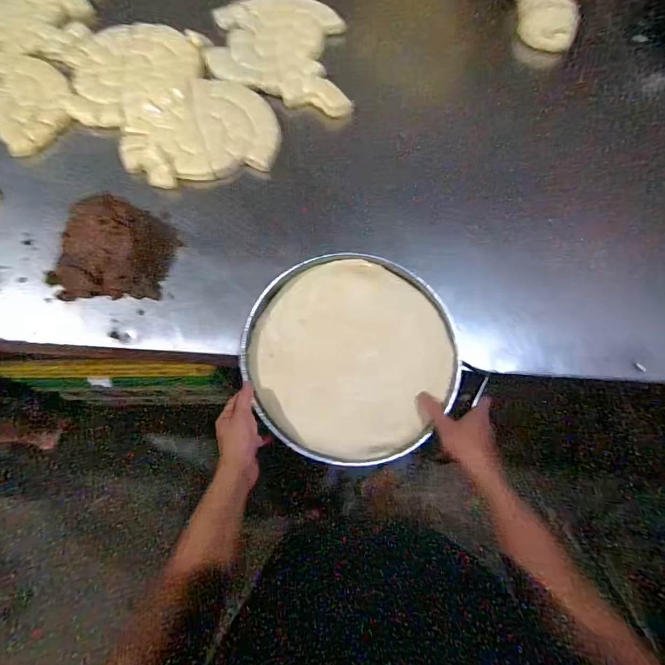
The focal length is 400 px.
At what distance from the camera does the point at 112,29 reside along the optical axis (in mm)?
887

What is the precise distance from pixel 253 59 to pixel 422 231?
22.02 inches

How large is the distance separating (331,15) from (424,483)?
1.017 metres

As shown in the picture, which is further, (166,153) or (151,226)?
(166,153)

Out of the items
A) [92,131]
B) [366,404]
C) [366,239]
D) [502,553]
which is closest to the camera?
[502,553]

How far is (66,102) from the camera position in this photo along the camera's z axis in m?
0.813

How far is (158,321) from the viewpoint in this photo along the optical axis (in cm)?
66.9

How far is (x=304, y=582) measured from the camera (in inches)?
18.36

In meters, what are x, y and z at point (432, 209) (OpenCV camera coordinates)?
(0.175, -0.219, 0.721)

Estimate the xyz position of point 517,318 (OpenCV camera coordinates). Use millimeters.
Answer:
(307, -24, 692)

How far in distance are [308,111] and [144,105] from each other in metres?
0.348

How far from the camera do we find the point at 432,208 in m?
0.722

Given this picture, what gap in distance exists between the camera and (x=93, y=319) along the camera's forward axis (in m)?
0.659

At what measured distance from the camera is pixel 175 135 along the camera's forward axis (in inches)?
30.74

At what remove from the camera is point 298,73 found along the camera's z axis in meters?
0.845

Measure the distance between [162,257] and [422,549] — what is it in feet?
1.930

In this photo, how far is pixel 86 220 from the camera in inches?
26.08

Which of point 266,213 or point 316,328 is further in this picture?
point 266,213

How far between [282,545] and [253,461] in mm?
103

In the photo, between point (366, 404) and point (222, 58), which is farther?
point (222, 58)

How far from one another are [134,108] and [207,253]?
39.8 cm

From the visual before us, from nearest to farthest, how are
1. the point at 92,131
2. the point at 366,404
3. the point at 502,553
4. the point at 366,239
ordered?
the point at 502,553, the point at 366,404, the point at 366,239, the point at 92,131

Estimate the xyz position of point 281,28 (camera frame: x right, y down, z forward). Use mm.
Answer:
(-122, -718, 919)
